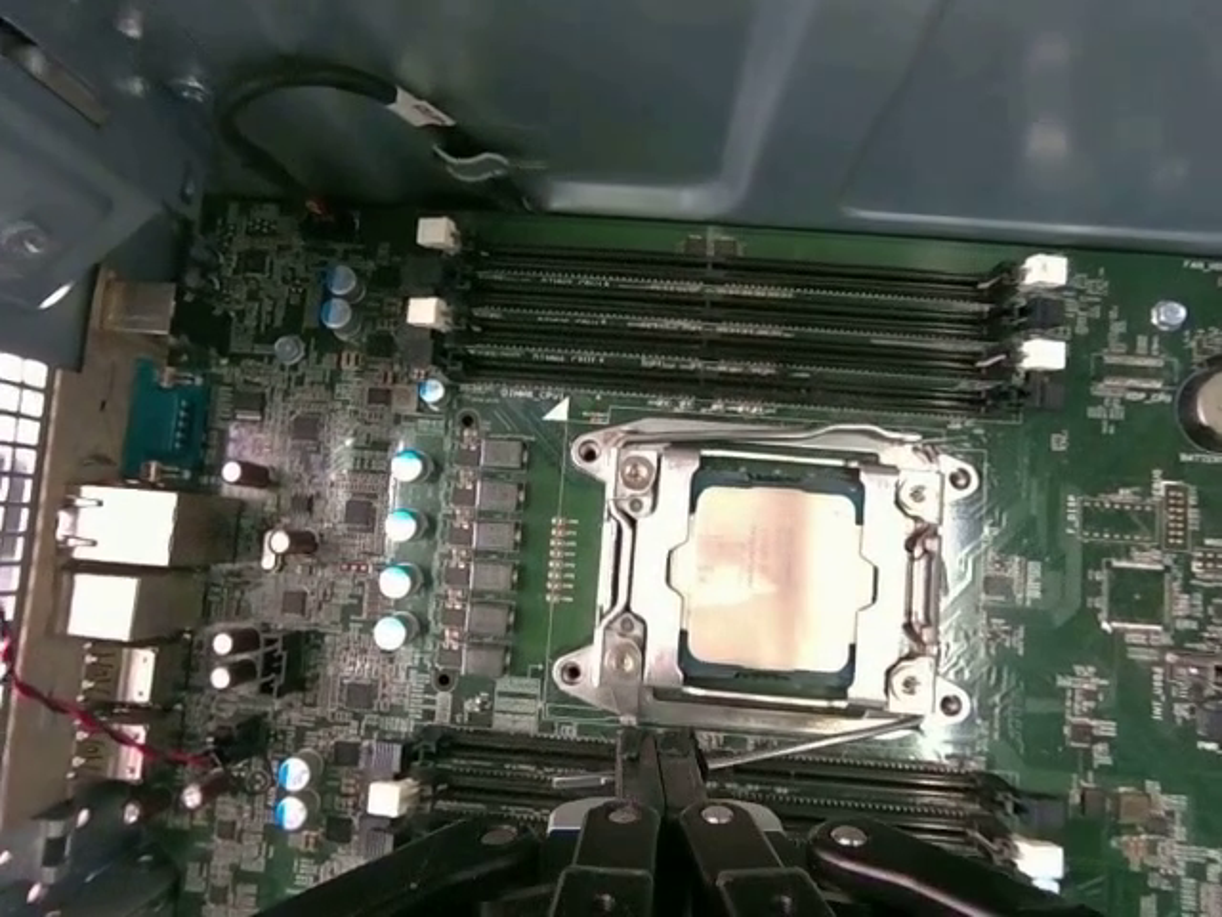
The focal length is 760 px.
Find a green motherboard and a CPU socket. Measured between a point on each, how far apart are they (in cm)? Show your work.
Green motherboard: pixel (1125, 574), depth ≈ 18.8 cm
CPU socket: pixel (629, 631), depth ≈ 18.6 cm
Gap across the image ≈ 12.5 cm
Depth gap = 18.8 - 18.6 = 0.2 cm
Total distance = √(gap across the image² + depth gap²) = √(12.5² + 0.2²) = 12.5 cm
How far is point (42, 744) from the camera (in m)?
0.166
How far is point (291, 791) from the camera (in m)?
0.183
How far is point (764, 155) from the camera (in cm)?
16.9
